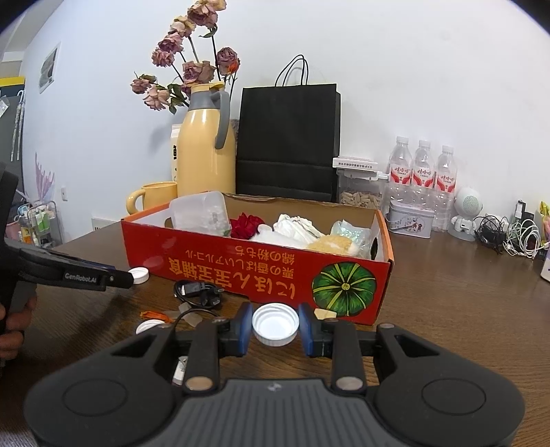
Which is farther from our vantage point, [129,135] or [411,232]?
[129,135]

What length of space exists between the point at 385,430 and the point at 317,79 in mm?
759

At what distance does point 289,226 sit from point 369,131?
0.447 m

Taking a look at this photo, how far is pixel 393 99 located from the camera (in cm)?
54.5

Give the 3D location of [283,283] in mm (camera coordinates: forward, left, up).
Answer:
(247, -7, -34)

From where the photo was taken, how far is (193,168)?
51.8 centimetres

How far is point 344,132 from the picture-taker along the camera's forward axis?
62.7 cm

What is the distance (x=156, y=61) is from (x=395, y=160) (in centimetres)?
71.3

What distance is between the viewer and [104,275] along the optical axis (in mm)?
177

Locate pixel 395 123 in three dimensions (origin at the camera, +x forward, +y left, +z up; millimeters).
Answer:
(568, -320, 331)

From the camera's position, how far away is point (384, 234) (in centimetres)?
28.1

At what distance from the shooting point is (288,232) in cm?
33.2

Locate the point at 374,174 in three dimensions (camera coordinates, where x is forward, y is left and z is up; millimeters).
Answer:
(501, -210, 156)

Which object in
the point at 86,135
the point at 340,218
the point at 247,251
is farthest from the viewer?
the point at 86,135

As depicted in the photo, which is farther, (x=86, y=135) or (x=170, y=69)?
(x=86, y=135)

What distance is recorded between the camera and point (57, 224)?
1321 mm

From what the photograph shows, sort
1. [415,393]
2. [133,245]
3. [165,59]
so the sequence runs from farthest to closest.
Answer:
[165,59]
[133,245]
[415,393]

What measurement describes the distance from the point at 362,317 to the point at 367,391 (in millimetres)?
191

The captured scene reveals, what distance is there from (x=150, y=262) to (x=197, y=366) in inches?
10.91

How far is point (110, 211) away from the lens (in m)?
1.065

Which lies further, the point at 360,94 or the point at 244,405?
the point at 360,94

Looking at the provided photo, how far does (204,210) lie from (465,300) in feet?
1.258

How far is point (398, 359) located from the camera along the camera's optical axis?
63 millimetres
